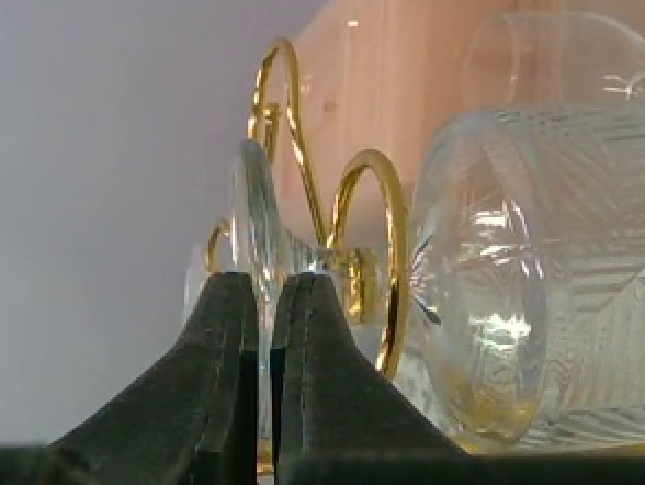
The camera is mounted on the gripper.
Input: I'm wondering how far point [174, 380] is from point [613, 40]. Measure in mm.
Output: About 418 mm.
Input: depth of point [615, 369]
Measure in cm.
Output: About 16.1 cm.
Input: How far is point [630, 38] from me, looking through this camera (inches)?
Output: About 17.8 in.
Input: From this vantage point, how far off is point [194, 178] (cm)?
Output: About 100.2 cm.
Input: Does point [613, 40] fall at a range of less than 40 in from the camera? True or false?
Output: True.
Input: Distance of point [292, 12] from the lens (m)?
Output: About 0.983 m.
